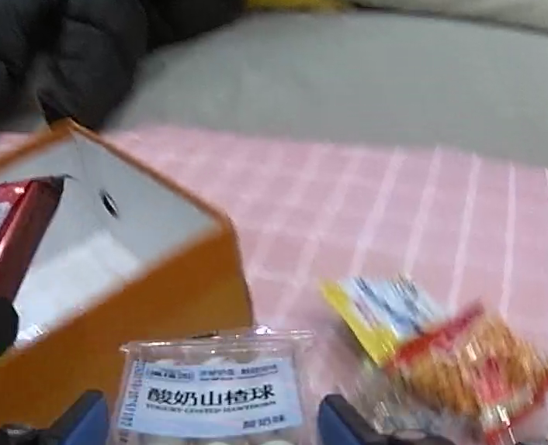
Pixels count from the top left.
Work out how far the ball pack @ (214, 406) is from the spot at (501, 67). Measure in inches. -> It's about 27.6 inches.
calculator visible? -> No
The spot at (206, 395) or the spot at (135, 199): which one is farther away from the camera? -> It would be the spot at (135, 199).
